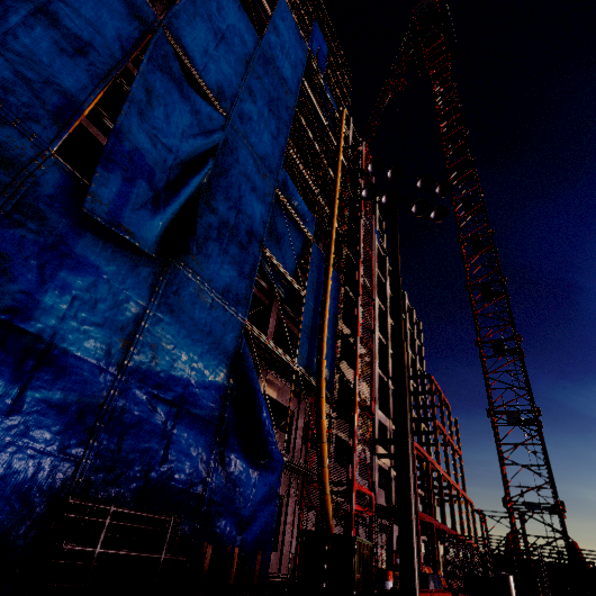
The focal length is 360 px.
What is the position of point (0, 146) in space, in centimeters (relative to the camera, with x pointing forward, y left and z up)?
(742, 633, 321)

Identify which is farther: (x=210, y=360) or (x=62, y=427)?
(x=210, y=360)

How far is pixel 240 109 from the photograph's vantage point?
1659 cm

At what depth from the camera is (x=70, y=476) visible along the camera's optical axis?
7361mm

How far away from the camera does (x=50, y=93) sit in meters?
8.62

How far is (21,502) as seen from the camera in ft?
21.5

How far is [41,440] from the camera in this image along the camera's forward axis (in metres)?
7.02

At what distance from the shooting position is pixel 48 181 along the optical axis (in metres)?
8.17

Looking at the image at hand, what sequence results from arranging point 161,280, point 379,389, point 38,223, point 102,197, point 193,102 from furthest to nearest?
point 379,389, point 193,102, point 161,280, point 102,197, point 38,223

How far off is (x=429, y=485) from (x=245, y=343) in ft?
65.5

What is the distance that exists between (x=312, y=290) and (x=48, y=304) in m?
13.4

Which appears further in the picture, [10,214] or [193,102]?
[193,102]

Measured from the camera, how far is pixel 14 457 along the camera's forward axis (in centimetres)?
658

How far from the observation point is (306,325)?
1821 cm

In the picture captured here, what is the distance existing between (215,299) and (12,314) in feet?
20.3

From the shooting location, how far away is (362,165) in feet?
100

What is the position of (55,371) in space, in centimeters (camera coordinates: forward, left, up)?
(751, 521, -159)

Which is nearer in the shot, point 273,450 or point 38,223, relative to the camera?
point 38,223

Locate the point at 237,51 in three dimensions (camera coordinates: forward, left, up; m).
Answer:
(17.54, 2.96, 12.04)

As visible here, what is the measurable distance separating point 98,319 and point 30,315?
1477 mm

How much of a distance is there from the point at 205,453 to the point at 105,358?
434 cm

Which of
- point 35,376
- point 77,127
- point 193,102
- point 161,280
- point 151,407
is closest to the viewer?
point 35,376

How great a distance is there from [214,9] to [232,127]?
5.80 m
